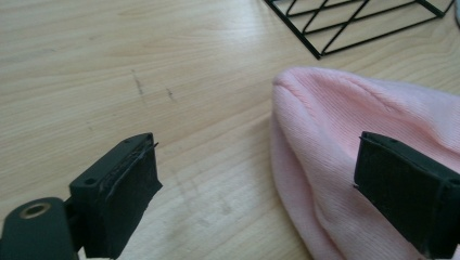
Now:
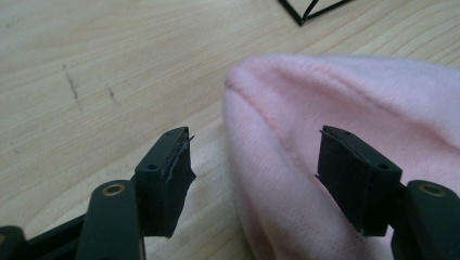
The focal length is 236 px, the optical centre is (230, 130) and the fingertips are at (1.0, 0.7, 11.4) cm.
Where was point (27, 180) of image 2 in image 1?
[98, 151]
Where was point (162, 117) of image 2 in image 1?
[210, 114]
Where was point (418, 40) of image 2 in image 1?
[409, 78]
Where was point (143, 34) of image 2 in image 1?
[196, 53]
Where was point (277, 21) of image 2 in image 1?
[300, 54]
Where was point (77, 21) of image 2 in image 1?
[145, 39]
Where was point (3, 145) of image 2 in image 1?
[80, 123]
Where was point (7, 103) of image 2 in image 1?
[86, 93]
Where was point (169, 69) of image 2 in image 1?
[217, 80]
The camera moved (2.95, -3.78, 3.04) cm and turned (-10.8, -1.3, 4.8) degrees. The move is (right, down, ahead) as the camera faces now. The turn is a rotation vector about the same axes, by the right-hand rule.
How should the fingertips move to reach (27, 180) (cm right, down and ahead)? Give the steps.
Same point in image 1: (98, 151)
Lens distortion: small
Corrected for the turn = (98, 151) rotated by (10.8, 1.3, -4.8) degrees = (106, 117)
Shift in x = 106 - 27 = 79 px
Pixels from centre = 106 - 230 = -124 px
Depth = (focal length · move right - pixels from centre · move ahead) / shift = (236 · 2.95 - (-124) · 3.04) / 79 = (696.2 - (-376.96)) / 79 = 1073.16 / 79 = 13.6 cm
Right of the camera = (x - centre x) · depth / focal length = (27 - 230) · 13.6 / 236 = -11.7 cm
Down from the camera = (y - centre y) · depth / focal length = (180 - 130) · 13.6 / 236 = 2.9 cm
From the fingertips = (right, down, depth) - fingertips = (-11.7, 2.9, 13.6) - (1.0, 0.7, 11.4) = (-12.7, 2.2, 2.2) cm
Would closing now pinch that exact spot? no
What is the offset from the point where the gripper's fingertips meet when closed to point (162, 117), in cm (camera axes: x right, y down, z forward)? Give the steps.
Same point in image 1: (210, 114)
Lens distortion: small
Corrected for the turn = (210, 114) rotated by (10.8, 1.3, -4.8) degrees = (212, 70)
Shift in x = 212 - 162 = 50 px
Pixels from centre = 212 - 230 = -18 px
Depth = (focal length · move right - pixels from centre · move ahead) / shift = (236 · 2.95 - (-18) · 3.04) / 50 = (696.2 - (-54.72)) / 50 = 750.92 / 50 = 15.0 cm
Right of the camera = (x - centre x) · depth / focal length = (162 - 230) · 15.0 / 236 = -4.3 cm
Down from the camera = (y - centre y) · depth / focal length = (117 - 130) · 15.0 / 236 = -0.8 cm
From the fingertips = (right, down, depth) - fingertips = (-4.3, -0.8, 15.0) - (1.0, 0.7, 11.4) = (-5.3, -1.5, 3.6) cm
Would closing now pinch that exact spot? no
